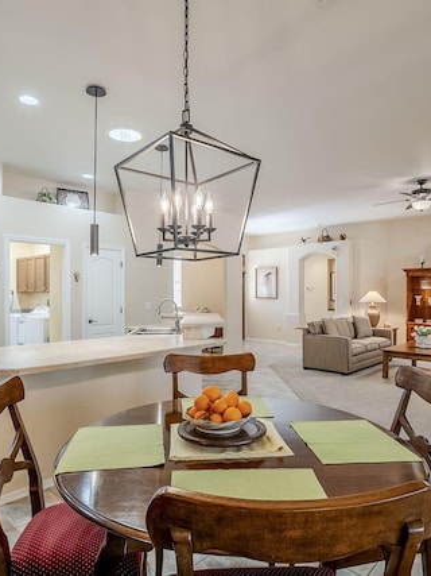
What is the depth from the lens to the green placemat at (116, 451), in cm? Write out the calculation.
Edge pixels: (59, 455), (164, 448)
Physical size across the line of sight ≈ 36.2 cm
Size in pixels = sqrt((164 - 59)^2 + (455 - 448)^2) = 105 px
Focal length ≈ 400 px
Depth = focal length * physical size / size in pixels = 400 * 36.2 / 105 = 137.9 cm
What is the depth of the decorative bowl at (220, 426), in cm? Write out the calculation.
Edge pixels: (185, 422), (247, 421)
Physical size across the line of sight ≈ 22.0 cm
Size in pixels = sqrt((247 - 185)^2 + (422 - 421)^2) = 62 px
Depth = focal length * physical size / size in pixels = 400 * 22.0 / 62 = 141.9 cm
